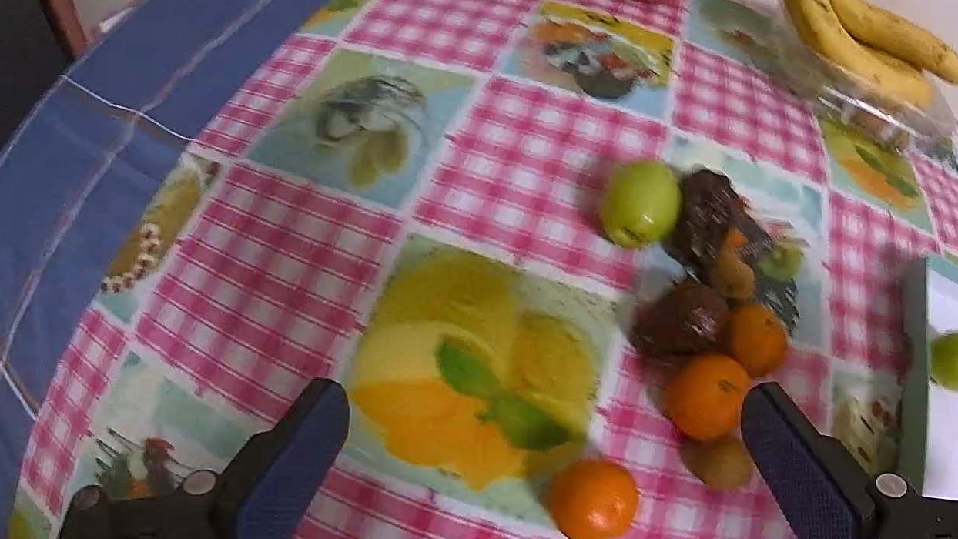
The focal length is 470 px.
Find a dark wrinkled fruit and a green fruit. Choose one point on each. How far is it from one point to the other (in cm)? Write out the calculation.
Dark wrinkled fruit: pixel (685, 321), depth ≈ 20.1 cm
Green fruit: pixel (641, 203), depth ≈ 22.3 cm
Offset in the image plane ≈ 5.6 cm
Depth offset = 22.3 − 20.1 = 2.2 cm
Distance = √(offset in the image plane² + depth offset²) = √(5.6² + 2.2²) = 6.0 cm
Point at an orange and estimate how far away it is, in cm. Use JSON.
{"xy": [591, 498], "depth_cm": 15.4}
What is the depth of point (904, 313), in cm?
24.1
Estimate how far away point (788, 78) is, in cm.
33.0
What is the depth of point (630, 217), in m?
0.223
